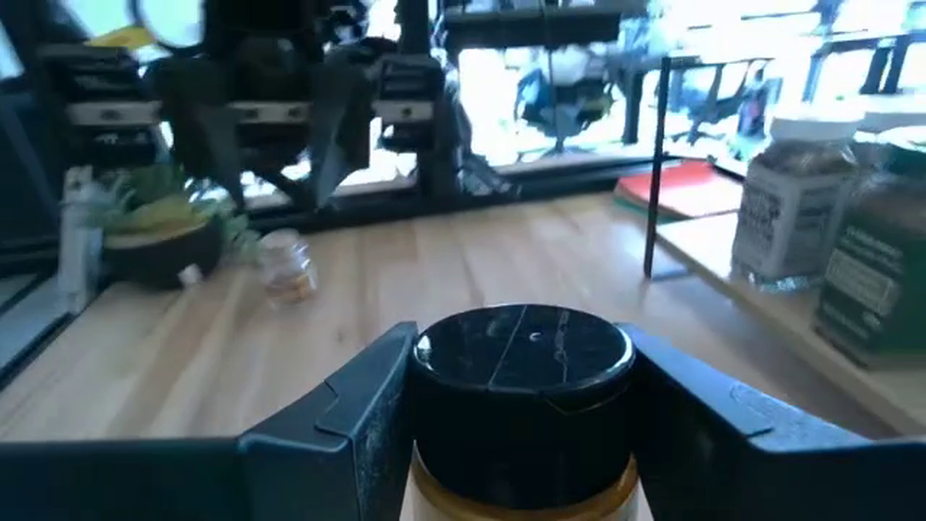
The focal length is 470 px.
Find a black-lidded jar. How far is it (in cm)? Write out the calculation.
Position in the image: (518, 382)
Edge pixels: (413, 414), (627, 411)
Size in pixels = sqrt((627 - 413)**2 + (414 - 411)**2) = 214 px
Real size ~ 3.7 cm
Depth = focal length * real size / size in pixels = 470 * 3.7 / 214 = 8.1 cm
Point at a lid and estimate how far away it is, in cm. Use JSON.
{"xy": [825, 122], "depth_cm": 24.8}
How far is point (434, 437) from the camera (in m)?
0.080
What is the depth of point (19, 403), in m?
0.325
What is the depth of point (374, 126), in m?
0.270
